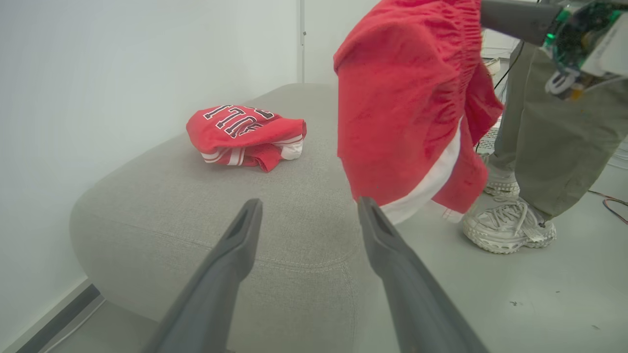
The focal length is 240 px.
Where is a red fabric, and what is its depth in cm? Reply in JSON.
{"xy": [241, 135], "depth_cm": 40.7}
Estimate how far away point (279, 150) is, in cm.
43.8
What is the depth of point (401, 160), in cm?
19.0
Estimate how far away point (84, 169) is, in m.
0.53
